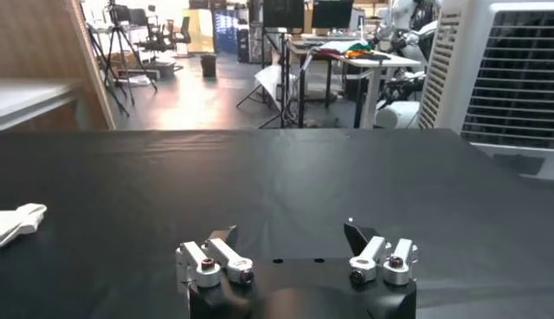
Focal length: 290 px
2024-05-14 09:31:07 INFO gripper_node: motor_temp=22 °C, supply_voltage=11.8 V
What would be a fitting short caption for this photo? Gripper over a black table in a workshop
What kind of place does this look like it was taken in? A cluttered lab or workshop
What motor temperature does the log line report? The log line reports a motor temperature of 22 °C.
Quick one: point (x=99, y=271) or point (x=39, y=218), which is farther out from the camera? Answer in a sentence. Of the two, point (x=39, y=218) and point (x=99, y=271), the farther is point (x=39, y=218).
What depth does the camera see the point at pixel (x=19, y=219) at? Answer in a sentence. Seen from the camera, the point at pixel (x=19, y=219) lies at a depth of 335 mm.
Report the point-to-point distance between point (x=121, y=199) and point (x=39, y=218). Answer in a sentence. The distance separating point (x=121, y=199) and point (x=39, y=218) is roughly 93 mm.
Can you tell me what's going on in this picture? A two-fingered gripper with silver metal parts sits at the near edge of a mostly bare black surface, with a white item at the left and desks, monitors and tripods in the room behind.
How much is the distance from the point at pixel (x=19, y=219) to point (x=410, y=221)? Answer in a sentence. distance from the point at pixel (x=19, y=219) to point (x=410, y=221) is roughly 479 mm
